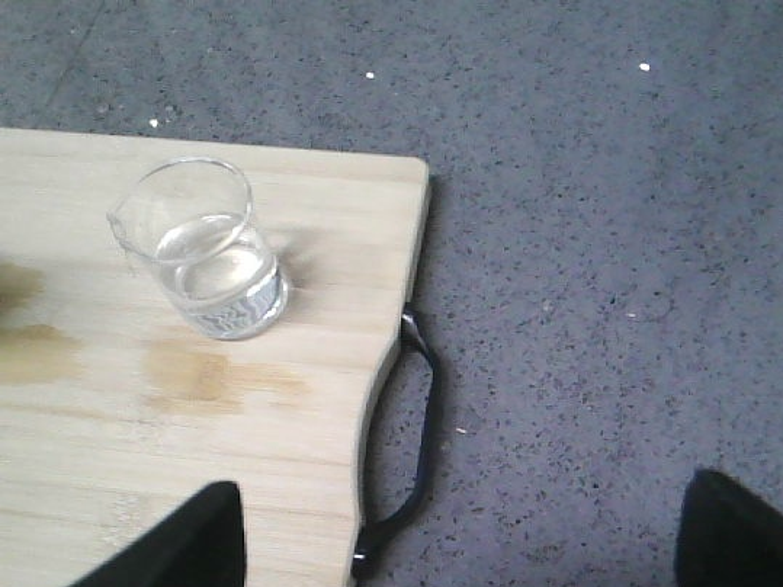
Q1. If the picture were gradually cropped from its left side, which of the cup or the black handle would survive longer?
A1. The black handle.

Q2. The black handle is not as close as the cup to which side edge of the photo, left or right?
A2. Left.

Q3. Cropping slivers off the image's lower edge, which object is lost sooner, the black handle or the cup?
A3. The black handle.

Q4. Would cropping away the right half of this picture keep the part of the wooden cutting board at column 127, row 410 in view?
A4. Yes.

